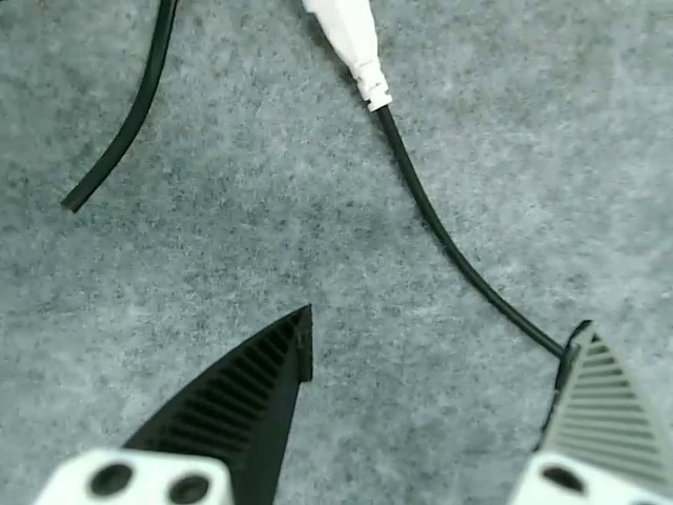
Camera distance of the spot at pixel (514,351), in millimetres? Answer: 164 mm from the camera.
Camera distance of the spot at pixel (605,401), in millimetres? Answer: Looks like 89 mm.
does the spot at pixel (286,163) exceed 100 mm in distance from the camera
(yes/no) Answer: yes
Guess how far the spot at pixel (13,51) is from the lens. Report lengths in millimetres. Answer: 164 mm or so.
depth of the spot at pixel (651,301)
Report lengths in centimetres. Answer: 16.0 cm.
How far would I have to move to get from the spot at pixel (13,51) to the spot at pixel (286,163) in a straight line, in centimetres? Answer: My estimate is 10.3 cm.
